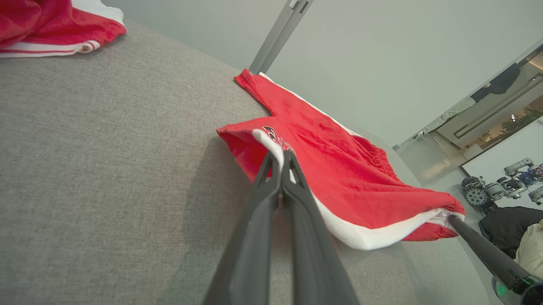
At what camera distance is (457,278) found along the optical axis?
0.332 metres

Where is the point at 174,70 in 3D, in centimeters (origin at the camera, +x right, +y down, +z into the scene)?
(-11.6, -9.0, 24.5)

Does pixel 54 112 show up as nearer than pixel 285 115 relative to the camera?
Yes

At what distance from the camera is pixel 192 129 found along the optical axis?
19.9cm

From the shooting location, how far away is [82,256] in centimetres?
10.6

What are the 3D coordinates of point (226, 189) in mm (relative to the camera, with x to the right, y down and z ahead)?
(-39, 37, 179)

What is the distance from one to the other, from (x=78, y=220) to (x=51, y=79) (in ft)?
0.390

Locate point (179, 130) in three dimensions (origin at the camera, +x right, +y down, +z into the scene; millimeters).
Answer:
(-84, -14, 190)

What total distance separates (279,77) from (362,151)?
46.1 centimetres

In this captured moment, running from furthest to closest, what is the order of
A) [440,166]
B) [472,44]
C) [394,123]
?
[440,166], [394,123], [472,44]

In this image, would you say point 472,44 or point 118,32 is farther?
point 472,44

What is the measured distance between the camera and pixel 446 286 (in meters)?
0.300

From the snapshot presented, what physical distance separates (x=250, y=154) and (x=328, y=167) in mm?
129

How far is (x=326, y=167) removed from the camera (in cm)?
26.5

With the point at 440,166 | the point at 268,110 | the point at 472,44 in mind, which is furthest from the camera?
the point at 440,166

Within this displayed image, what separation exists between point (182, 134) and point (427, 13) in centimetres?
83.4

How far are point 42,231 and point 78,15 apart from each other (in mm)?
206

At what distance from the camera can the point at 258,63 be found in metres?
0.654

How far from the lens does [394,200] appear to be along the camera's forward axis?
0.217 metres

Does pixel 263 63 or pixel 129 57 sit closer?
pixel 129 57

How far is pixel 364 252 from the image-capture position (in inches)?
9.08

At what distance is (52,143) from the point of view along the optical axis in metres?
0.127

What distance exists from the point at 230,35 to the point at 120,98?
1.576 feet
